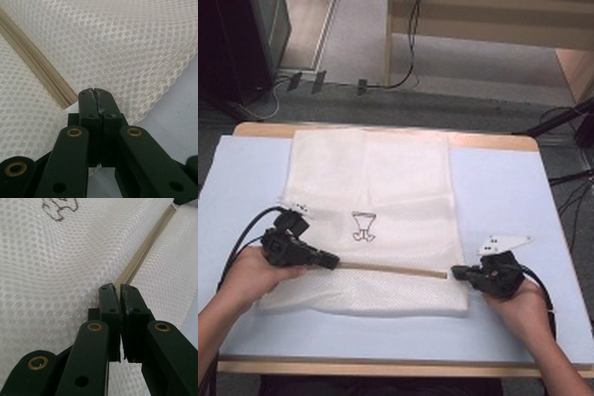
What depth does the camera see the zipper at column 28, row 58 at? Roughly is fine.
That's 5 inches.

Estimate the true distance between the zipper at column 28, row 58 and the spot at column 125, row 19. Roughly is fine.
Around 3 inches, point to point.

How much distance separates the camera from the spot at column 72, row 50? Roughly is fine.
Somewhere near 4 inches.

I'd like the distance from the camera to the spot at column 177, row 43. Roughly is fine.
4 inches or so.

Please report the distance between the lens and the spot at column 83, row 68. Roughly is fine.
4 inches, roughly.

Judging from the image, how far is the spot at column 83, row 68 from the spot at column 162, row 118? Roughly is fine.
Best guess: 2 inches.

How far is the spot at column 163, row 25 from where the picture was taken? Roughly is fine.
4 inches or so.

